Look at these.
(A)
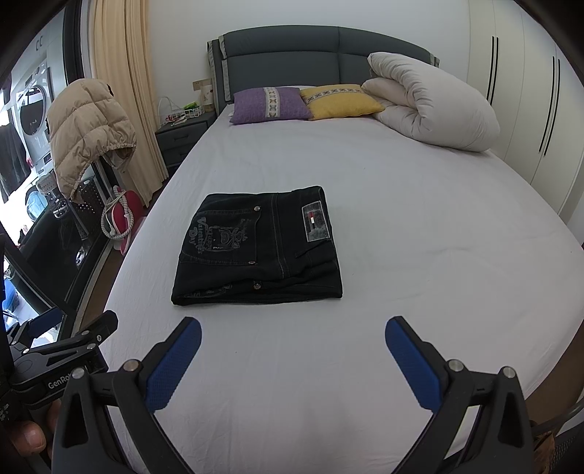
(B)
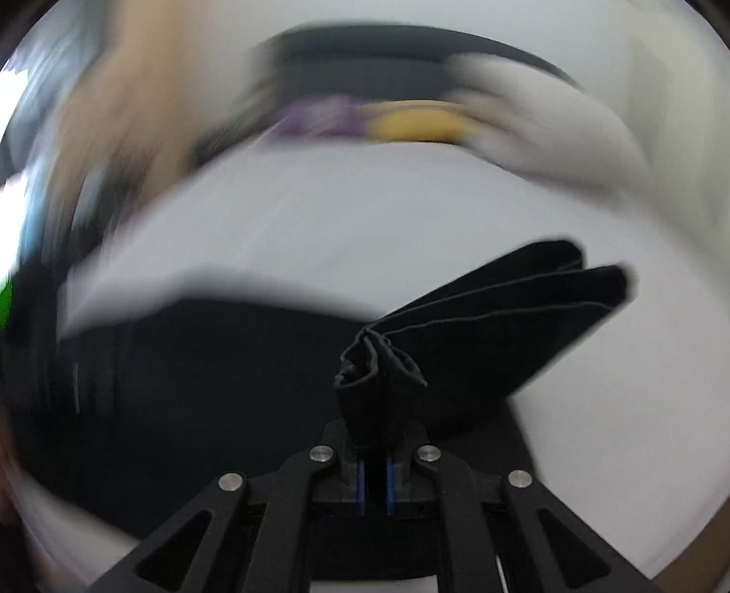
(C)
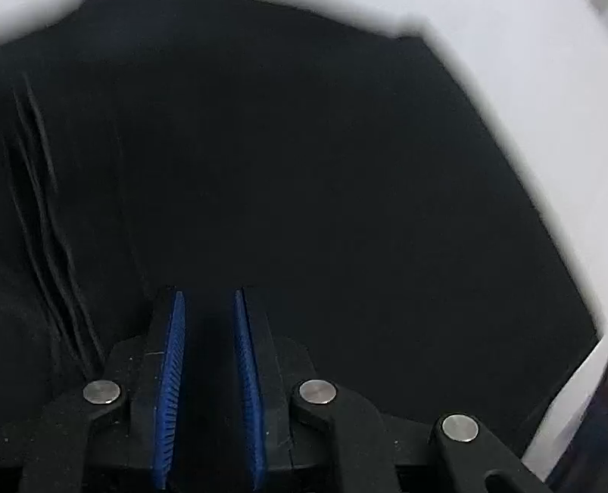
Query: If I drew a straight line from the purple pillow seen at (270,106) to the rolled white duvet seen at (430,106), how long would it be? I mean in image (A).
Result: 34.1 inches
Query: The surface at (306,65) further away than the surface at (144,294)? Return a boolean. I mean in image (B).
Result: true
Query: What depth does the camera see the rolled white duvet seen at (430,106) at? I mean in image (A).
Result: 30.7 inches
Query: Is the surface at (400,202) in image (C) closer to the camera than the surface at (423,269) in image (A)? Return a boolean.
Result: true
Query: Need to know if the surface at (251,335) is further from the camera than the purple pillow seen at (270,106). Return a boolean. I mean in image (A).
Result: false
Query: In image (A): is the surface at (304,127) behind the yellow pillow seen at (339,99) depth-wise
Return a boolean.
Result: false
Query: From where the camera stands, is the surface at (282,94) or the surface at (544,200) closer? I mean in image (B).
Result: the surface at (544,200)
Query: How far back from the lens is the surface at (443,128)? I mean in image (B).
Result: 42.9 inches
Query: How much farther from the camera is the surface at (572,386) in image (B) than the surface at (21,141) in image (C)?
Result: 3.3 inches
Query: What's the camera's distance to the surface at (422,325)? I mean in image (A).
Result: 10.7 inches
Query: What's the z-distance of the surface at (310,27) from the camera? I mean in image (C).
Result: 9.5 inches
